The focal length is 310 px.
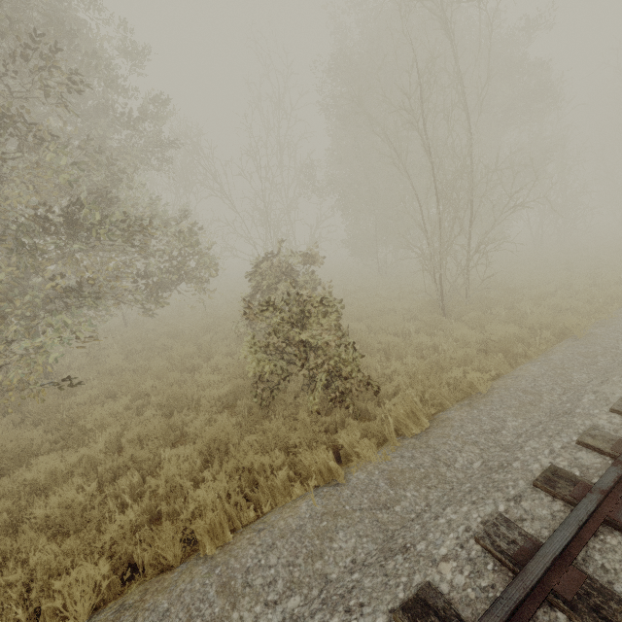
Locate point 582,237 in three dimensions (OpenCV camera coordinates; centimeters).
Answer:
(2130, -575, 2439)

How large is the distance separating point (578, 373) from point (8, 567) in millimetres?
8562

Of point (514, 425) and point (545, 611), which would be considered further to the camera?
point (514, 425)

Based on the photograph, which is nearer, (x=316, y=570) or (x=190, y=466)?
(x=316, y=570)

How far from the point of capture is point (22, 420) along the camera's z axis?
25.2 feet

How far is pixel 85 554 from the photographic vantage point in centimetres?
376

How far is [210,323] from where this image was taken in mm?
13234

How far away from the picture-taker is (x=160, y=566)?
341cm

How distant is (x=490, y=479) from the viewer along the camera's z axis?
341cm

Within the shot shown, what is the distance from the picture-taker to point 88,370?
9.46 m

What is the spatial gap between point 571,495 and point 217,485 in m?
4.03

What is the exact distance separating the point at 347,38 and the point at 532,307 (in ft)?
74.1

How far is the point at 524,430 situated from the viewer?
13.9 ft

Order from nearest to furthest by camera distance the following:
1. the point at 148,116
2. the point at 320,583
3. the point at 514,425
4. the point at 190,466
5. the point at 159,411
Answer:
the point at 320,583 → the point at 514,425 → the point at 190,466 → the point at 159,411 → the point at 148,116

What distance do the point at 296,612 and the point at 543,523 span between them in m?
2.31

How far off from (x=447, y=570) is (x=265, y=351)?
4.07 metres

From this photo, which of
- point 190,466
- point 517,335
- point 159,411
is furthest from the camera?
point 517,335

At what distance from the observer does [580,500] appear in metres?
2.92

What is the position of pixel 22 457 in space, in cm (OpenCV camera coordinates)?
(-517, 262, 558)

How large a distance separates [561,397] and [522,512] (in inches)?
108

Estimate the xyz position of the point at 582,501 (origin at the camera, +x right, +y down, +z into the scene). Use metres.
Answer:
(2.39, 1.67, 2.73)

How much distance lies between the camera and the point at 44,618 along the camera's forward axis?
118 inches

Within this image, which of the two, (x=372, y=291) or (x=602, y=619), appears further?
(x=372, y=291)
